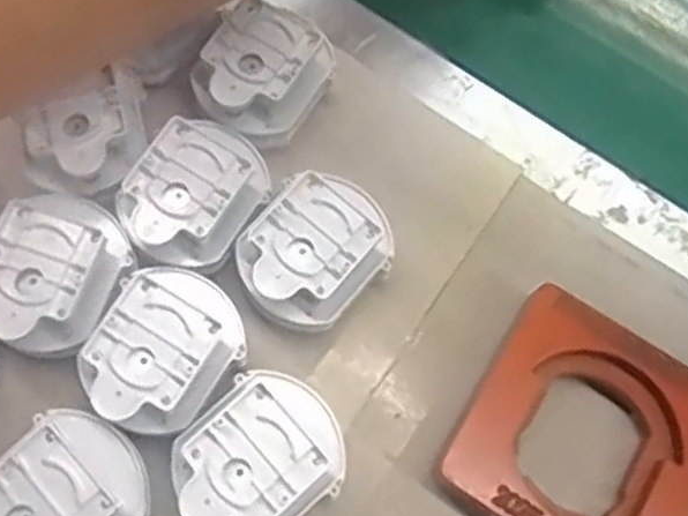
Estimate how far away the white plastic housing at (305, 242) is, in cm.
38.7
